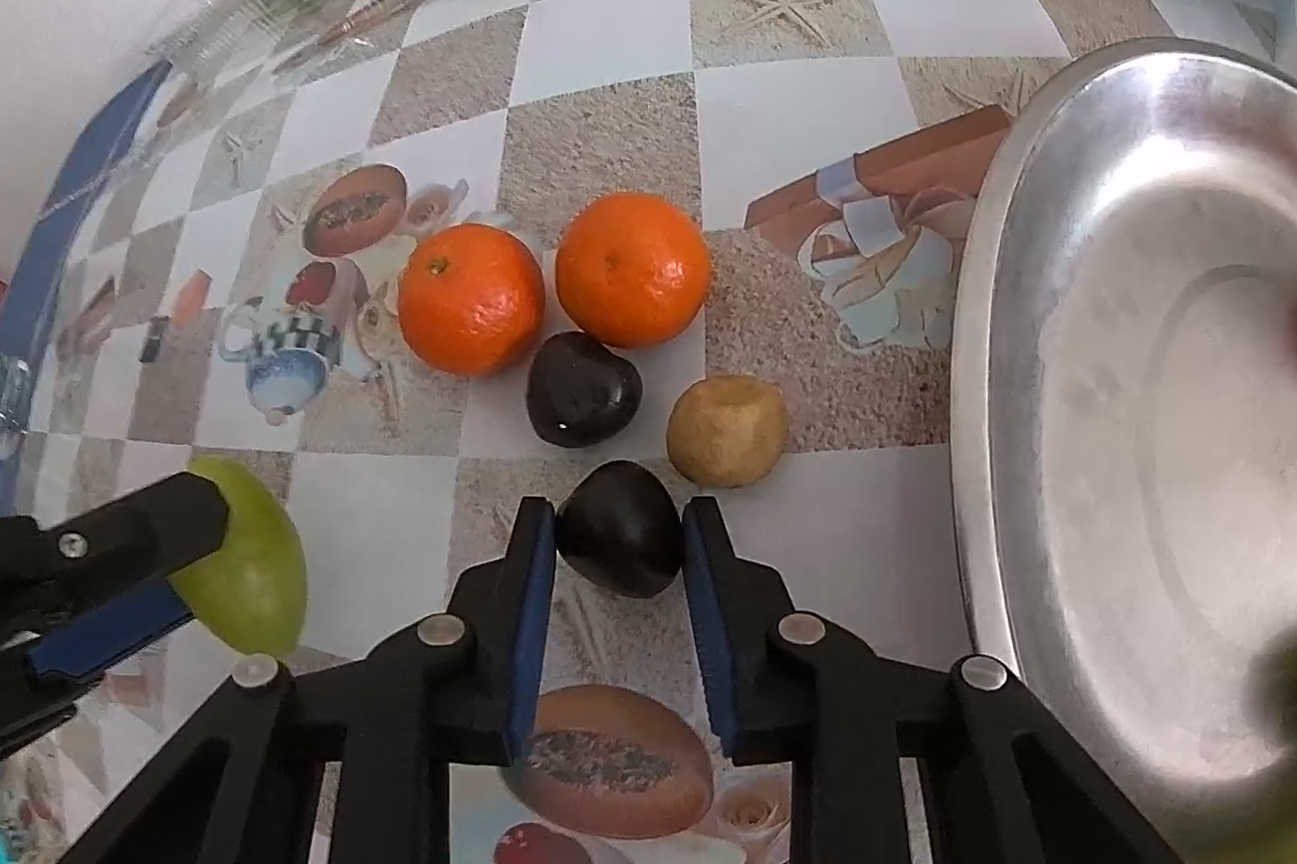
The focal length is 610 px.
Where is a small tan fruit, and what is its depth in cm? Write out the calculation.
Position in the image: (727, 429)
Edges: (666, 429), (788, 434)
Size in the image = sqrt((788 - 666)**2 + (434 - 429)**2) = 122 px
Actual size ~ 2.6 cm
Distance = focal length * actual size / size in the image = 610 * 2.6 / 122 = 13.0 cm
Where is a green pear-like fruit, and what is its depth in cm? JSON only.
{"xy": [252, 571], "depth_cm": 11.5}
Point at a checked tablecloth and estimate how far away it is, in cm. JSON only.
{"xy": [605, 24], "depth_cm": 20.4}
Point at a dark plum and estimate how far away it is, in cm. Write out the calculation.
Position in the image: (582, 389)
Edges: (531, 365), (627, 426)
Size in the image = sqrt((627 - 531)**2 + (426 - 365)**2) = 114 px
Actual size ~ 2.6 cm
Distance = focal length * actual size / size in the image = 610 * 2.6 / 114 = 13.9 cm
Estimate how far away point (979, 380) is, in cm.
9.6
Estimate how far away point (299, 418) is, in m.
0.18
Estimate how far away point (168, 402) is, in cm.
21.6
